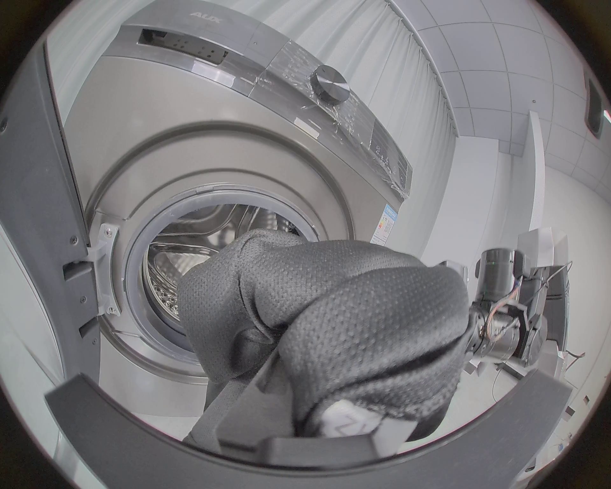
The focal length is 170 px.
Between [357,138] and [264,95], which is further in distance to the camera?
[357,138]

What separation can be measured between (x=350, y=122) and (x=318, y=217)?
0.15 metres

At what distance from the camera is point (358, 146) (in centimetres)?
22.7

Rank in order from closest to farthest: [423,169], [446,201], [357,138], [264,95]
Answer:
[264,95]
[357,138]
[423,169]
[446,201]

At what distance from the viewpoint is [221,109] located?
13.3cm

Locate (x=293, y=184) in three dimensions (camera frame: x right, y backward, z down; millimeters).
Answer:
(-16, -218, -81)

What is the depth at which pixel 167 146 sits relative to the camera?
126 millimetres

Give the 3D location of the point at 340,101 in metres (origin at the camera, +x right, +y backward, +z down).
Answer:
(0.046, -0.171, -0.186)

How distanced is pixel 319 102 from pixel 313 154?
7.1 cm

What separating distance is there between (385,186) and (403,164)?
83 millimetres

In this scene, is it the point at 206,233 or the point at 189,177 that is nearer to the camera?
the point at 189,177

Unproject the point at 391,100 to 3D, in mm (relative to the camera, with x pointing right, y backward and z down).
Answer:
(633, -889, -1056)

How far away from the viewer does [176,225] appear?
0.38 m

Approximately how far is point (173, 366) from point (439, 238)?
260.0 centimetres

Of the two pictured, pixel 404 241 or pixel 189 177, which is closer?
pixel 189 177

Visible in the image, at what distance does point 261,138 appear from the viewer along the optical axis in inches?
6.77

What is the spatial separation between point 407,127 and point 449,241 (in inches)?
60.41

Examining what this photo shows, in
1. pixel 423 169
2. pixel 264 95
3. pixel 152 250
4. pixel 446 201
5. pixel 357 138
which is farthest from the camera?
pixel 446 201

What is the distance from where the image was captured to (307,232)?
251mm

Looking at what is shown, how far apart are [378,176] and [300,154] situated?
0.530ft

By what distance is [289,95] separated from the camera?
155 mm

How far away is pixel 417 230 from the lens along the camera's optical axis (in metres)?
1.68

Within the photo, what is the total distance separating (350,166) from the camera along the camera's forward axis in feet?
0.79
